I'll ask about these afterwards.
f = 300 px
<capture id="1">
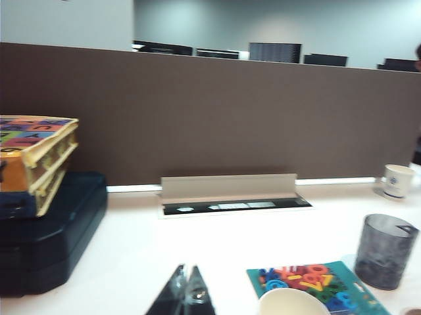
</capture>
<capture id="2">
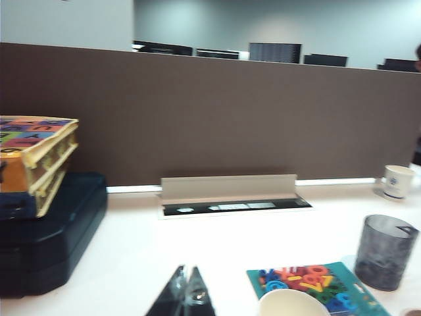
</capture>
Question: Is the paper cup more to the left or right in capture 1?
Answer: right

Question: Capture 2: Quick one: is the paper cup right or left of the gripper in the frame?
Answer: right

